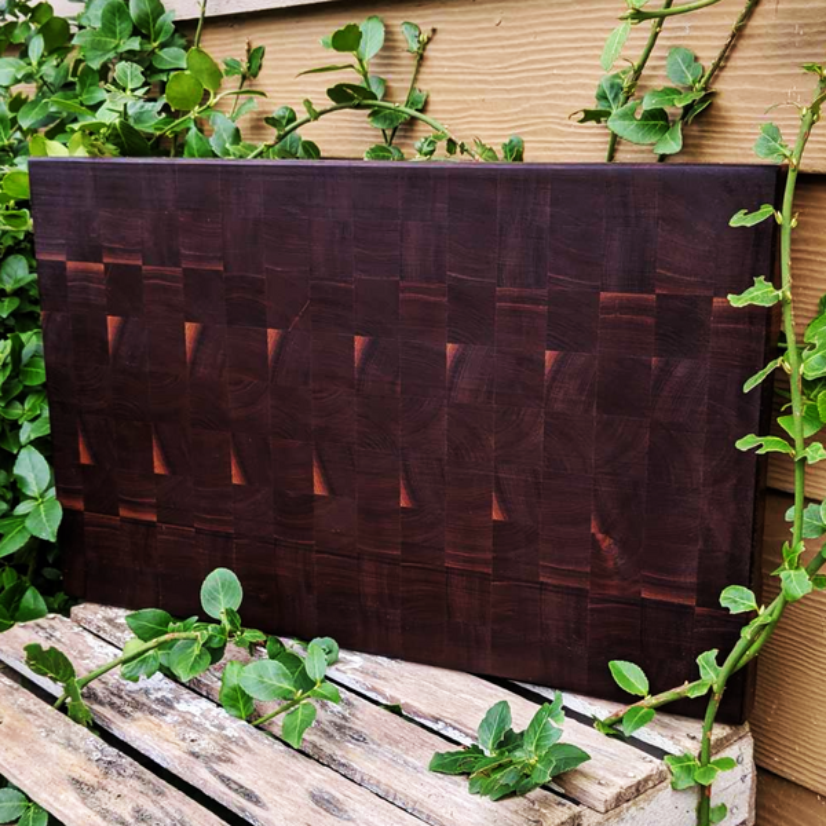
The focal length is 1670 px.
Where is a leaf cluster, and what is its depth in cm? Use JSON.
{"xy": [208, 651], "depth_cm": 107.2}
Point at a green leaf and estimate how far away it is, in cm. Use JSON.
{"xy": [639, 124], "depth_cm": 105.7}
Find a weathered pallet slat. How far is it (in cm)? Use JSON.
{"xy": [470, 706], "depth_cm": 106.9}
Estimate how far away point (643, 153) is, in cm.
109.7
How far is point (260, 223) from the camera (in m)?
1.117
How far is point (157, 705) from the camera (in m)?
1.088
